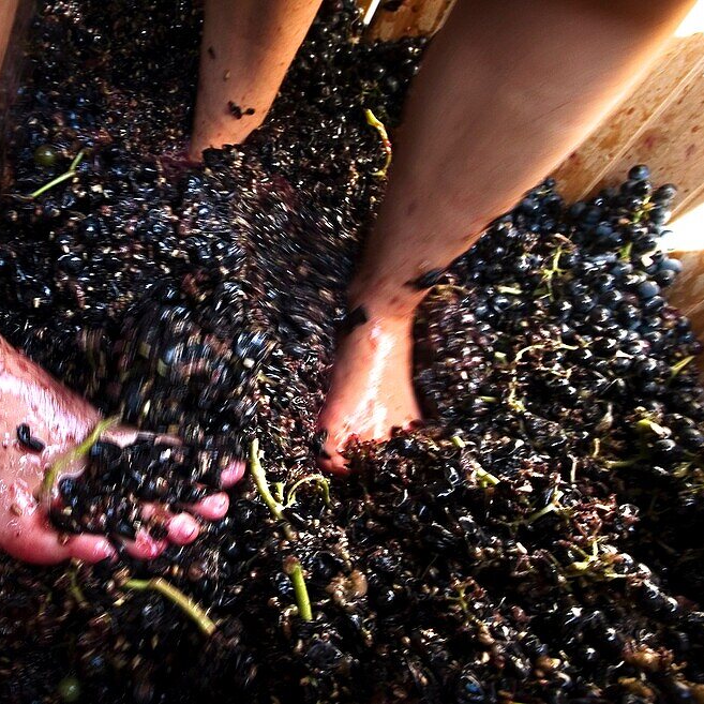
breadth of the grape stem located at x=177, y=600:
0.6 centimeters
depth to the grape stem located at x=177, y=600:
42.0 centimeters
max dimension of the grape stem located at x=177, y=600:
5.0 centimeters
